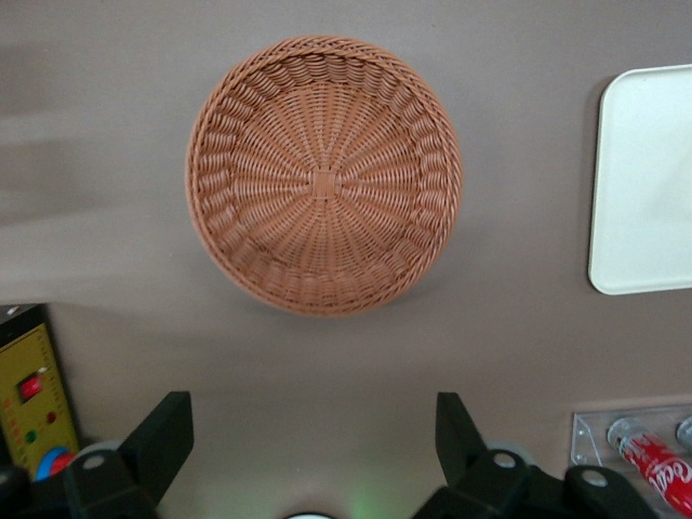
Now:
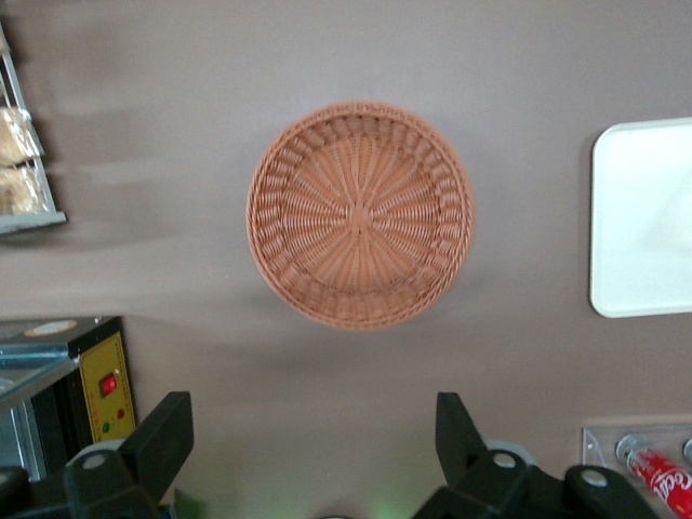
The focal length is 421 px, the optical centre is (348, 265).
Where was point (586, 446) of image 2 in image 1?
[577, 432]
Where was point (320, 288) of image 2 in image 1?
[281, 267]
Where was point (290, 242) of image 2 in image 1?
[243, 214]
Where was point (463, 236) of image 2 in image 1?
[448, 204]
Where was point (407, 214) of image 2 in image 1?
[382, 179]
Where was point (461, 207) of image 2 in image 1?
[446, 169]
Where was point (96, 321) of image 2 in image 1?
[10, 312]
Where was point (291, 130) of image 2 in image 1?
[236, 72]
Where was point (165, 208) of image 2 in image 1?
[88, 173]
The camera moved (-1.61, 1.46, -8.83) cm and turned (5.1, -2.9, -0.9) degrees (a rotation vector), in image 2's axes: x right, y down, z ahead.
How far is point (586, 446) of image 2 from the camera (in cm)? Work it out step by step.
In image 1: (577, 432)
Lens distortion: small
Without the rotation = (577, 432) rotated by (-5.1, 2.9, 0.9) degrees = (613, 487)
Shift in y = 487 − 446 = 41 px
Pixels from centre = 487 − 265 = 222 px
Depth = (focal length × move down − pixels from centre × move ahead) / shift = (421 × 1.46 − 222 × (-8.83)) / 41 = (614.66 − (-1960.26)) / 41 = 2574.92 / 41 = 62.8 cm
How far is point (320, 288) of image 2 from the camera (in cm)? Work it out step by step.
In image 1: (281, 267)
Lens distortion: small
Without the rotation = (281, 267) rotated by (-5.1, 2.9, 0.9) degrees = (302, 304)
Shift in x = 302 − 320 = -18 px
Pixels from centre = 302 − 348 = -46 px
Depth = (focal length × move right − pixels from centre × move ahead) / shift = (421 × (-1.61) − (-46) × (-8.83)) / (-18) = (-677.81 − 406.18) / (-18) = -1083.99 / (-18) = 60.2 cm
